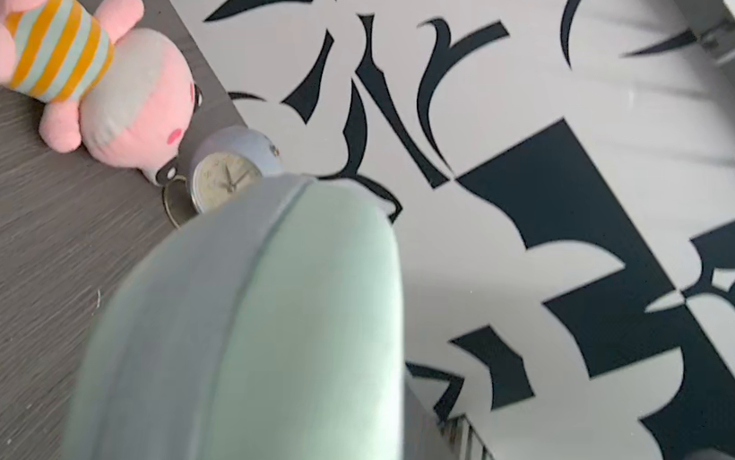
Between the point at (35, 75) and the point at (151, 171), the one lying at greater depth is the point at (151, 171).
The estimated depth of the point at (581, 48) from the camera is 668 mm.
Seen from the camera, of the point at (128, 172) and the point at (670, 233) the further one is the point at (670, 233).
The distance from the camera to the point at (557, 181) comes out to 722 mm.
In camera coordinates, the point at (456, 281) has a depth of 792 mm.
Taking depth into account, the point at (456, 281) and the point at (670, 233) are 223 mm apart.
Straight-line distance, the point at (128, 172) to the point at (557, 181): 464 mm.
